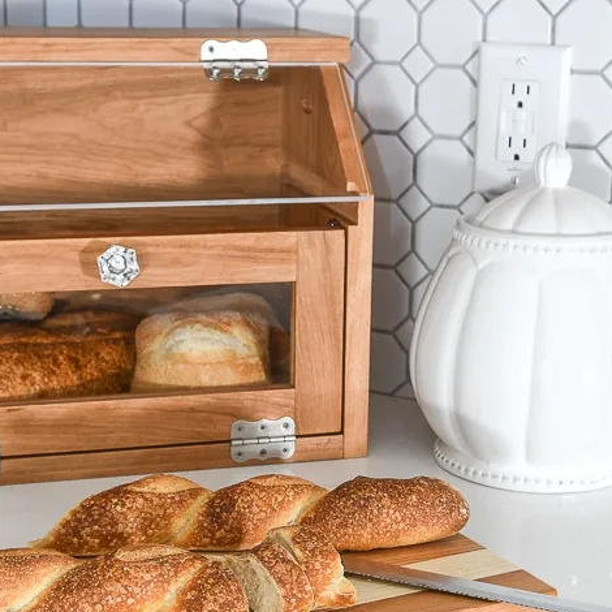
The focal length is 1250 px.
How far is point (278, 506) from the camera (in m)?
0.955
